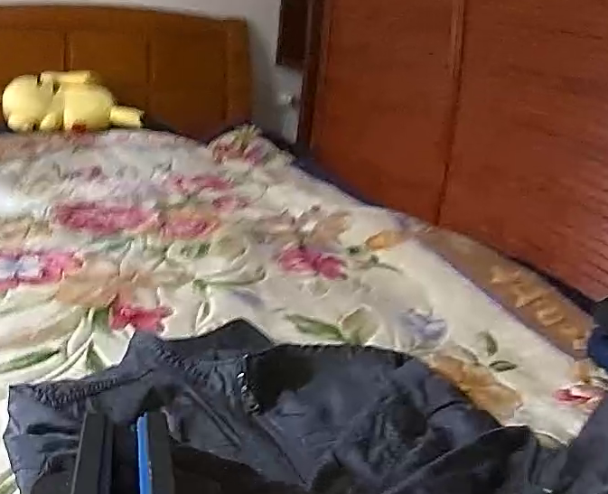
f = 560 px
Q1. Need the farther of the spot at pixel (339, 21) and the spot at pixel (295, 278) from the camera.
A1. spot at pixel (339, 21)

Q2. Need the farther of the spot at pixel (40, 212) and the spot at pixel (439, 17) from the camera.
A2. spot at pixel (439, 17)

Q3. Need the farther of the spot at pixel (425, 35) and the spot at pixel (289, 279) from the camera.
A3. spot at pixel (425, 35)

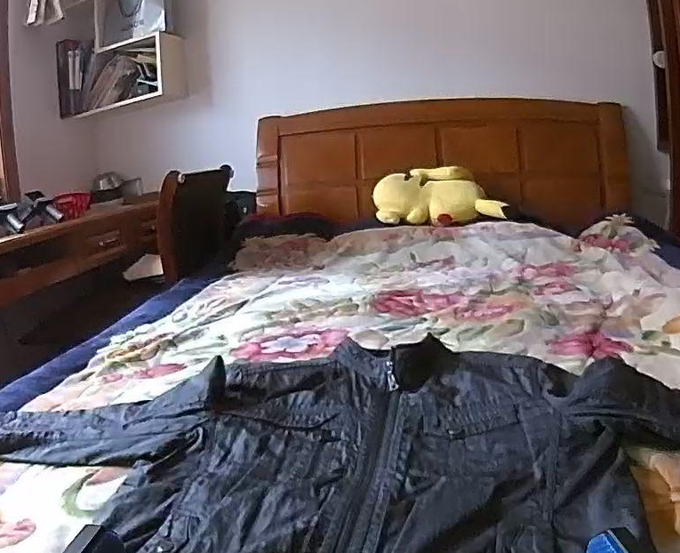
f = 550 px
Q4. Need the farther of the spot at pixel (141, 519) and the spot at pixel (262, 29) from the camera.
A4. spot at pixel (262, 29)

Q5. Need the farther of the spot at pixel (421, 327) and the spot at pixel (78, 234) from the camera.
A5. spot at pixel (78, 234)

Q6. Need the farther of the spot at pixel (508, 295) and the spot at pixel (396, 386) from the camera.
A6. spot at pixel (508, 295)

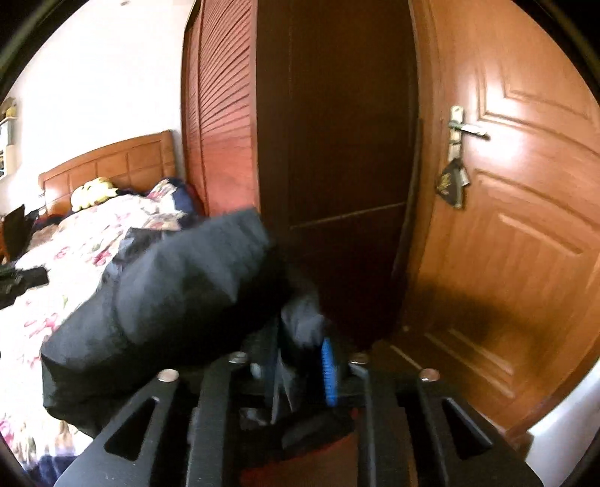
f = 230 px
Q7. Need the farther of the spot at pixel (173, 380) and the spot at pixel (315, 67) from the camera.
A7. spot at pixel (315, 67)

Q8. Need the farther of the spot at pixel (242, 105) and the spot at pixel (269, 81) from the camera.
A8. spot at pixel (242, 105)

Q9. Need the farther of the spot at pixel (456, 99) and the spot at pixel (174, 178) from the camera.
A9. spot at pixel (174, 178)

